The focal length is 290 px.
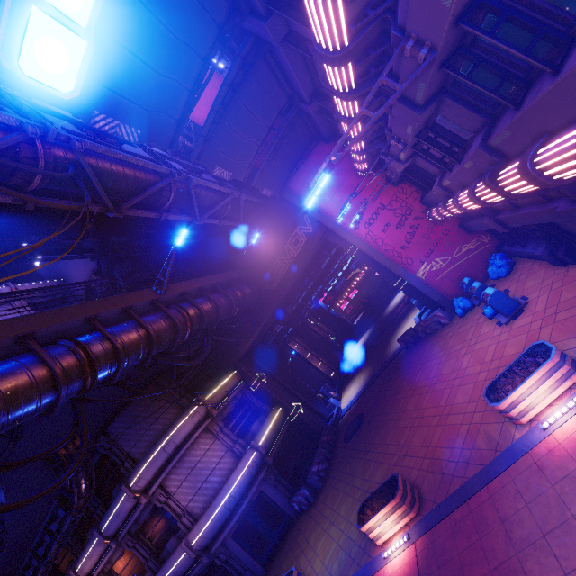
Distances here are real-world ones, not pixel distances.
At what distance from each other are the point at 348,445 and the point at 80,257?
70.2 feet

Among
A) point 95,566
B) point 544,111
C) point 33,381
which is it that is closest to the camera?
point 544,111

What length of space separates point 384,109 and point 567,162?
2931 millimetres

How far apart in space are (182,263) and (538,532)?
2414 cm

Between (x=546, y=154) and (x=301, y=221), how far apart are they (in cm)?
1604

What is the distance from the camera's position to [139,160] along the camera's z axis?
974cm

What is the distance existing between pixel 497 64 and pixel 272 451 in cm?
2133

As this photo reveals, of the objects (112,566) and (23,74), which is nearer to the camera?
(23,74)

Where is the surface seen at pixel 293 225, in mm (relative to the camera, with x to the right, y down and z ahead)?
(414, -4422, 20359)

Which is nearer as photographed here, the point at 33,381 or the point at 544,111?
the point at 544,111

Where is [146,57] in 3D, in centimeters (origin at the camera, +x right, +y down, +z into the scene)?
(-323, -526, 656)

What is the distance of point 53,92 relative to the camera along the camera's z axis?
127cm

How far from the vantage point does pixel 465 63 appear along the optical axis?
5738 mm

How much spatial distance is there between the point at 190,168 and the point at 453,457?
666 inches

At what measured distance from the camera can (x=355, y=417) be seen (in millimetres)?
19469

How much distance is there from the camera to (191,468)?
17234 mm

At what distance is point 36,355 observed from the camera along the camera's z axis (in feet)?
26.1

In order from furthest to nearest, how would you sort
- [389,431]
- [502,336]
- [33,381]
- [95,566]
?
[95,566] > [389,431] > [502,336] > [33,381]

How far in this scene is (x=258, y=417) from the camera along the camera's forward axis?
22.5 meters

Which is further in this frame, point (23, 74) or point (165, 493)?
point (165, 493)

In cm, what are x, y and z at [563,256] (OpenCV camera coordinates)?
(968, -109, 1010)

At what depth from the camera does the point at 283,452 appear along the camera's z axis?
21.2m

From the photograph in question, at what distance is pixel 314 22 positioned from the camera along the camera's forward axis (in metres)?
5.11
